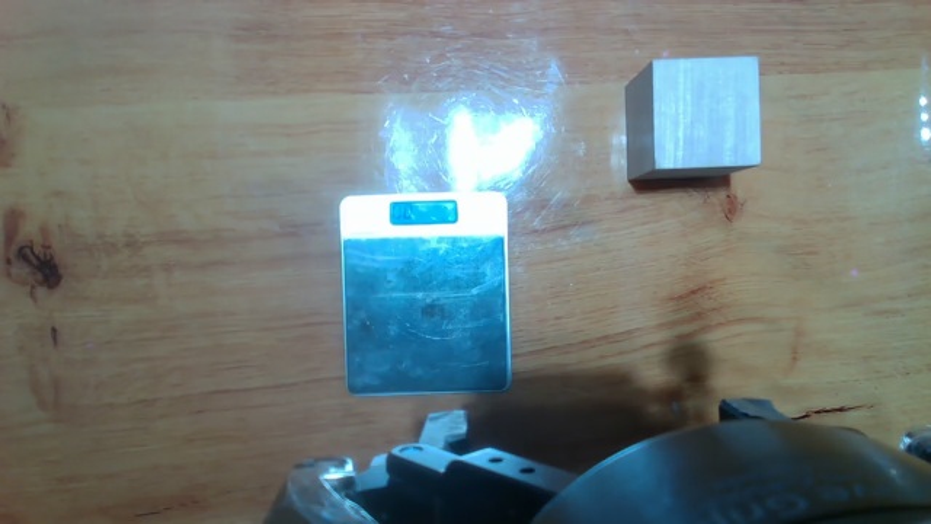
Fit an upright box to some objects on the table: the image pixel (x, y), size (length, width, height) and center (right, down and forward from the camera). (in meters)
gray metal cube: [691, 117]; [0.064, 0.064, 0.058]; [0.130, -0.080, 0.392] m

